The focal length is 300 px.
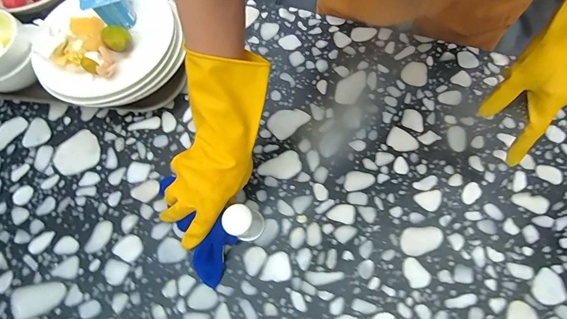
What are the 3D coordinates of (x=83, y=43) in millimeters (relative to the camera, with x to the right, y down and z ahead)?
(-309, -181, 507)

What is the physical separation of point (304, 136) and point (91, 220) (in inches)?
13.47

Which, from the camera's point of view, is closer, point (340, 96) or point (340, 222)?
point (340, 222)

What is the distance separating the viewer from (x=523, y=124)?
0.44m

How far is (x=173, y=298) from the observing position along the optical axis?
0.43 metres

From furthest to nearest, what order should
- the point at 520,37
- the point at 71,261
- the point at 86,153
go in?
the point at 520,37 > the point at 86,153 > the point at 71,261

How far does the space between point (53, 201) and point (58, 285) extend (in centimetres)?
12.7

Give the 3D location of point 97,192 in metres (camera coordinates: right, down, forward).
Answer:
(-0.283, 0.050, 0.498)

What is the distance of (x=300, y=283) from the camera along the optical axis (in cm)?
41.6

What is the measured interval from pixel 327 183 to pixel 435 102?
0.22 m

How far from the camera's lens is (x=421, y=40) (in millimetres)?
524

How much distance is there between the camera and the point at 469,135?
1.492ft

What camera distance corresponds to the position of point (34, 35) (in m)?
0.52

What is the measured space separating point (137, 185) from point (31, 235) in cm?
16.1

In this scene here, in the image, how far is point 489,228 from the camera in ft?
1.33

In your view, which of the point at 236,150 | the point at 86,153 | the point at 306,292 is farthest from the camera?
the point at 86,153

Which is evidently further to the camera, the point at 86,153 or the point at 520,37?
the point at 520,37

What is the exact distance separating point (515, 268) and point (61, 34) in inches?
29.56

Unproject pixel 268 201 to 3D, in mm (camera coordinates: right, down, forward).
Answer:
(-20, 63, 461)

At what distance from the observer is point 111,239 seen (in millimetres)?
469

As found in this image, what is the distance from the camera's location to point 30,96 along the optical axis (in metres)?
0.55

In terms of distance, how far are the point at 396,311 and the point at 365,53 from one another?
0.41 m
